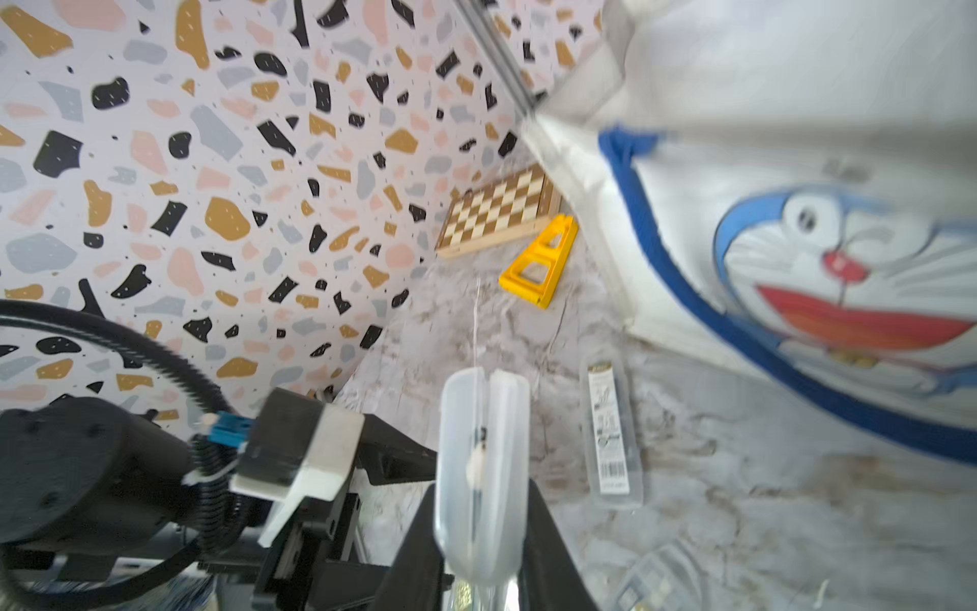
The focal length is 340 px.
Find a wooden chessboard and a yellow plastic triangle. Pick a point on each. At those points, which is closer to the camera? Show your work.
Wooden chessboard: pixel (510, 209), depth ≈ 55.0 cm
Yellow plastic triangle: pixel (541, 253), depth ≈ 48.5 cm
Comparison: 48.5 < 55.0
Answer: yellow plastic triangle
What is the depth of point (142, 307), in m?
0.542
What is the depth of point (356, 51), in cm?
57.2
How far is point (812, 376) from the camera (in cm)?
20.7
